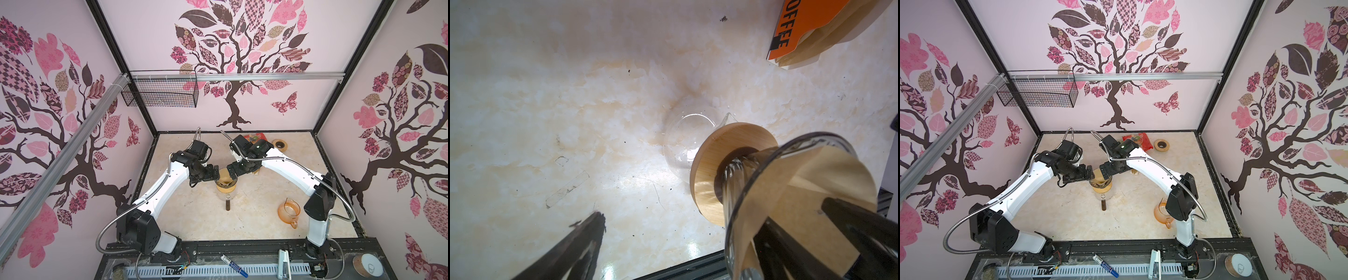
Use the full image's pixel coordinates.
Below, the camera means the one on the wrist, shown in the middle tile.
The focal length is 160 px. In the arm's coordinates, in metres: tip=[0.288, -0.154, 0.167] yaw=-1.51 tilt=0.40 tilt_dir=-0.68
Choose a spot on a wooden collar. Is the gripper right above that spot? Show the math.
Wooden collar: pixel (729, 147)
Spot straight below the gripper: (647, 149)
Offset right in the image ≈ 0.062 m
Offset up in the image ≈ 0.029 m
Image right, in the arm's axes = (cos(yaw), sin(yaw)) = (cos(-1.51), sin(-1.51)) = (0.061, -0.998)
Image up, in the arm's axes = (-sin(yaw), cos(yaw)) = (0.998, 0.061)
Move = offset right × image right + offset up × image up = 0.062 × (0.061, -0.998) + 0.029 × (0.998, 0.061) = (0.033, -0.060) m
Goal = tip + move = (0.288, -0.154) + (0.033, -0.060) = (0.321, -0.214) m
Length of the move = √(0.033² + (-0.060)²) = 0.068 m
Lined up (within 0.02 m)? 0.068 ≥ 0.02, so no
